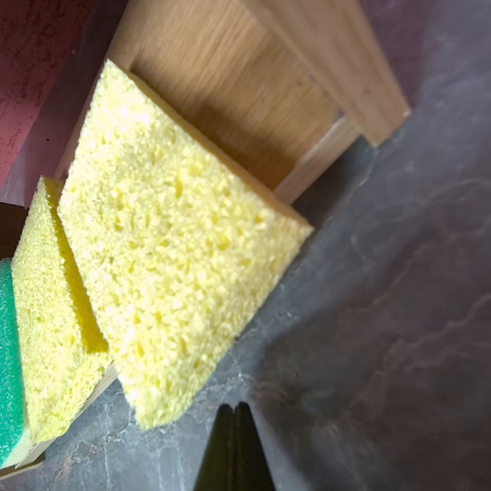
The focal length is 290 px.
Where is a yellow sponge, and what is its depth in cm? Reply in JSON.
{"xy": [61, 340], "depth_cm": 13.5}
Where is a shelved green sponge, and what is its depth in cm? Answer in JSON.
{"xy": [9, 443], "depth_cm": 16.9}
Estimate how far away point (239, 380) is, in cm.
10.9
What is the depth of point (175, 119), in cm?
9.5
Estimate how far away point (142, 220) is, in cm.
9.7
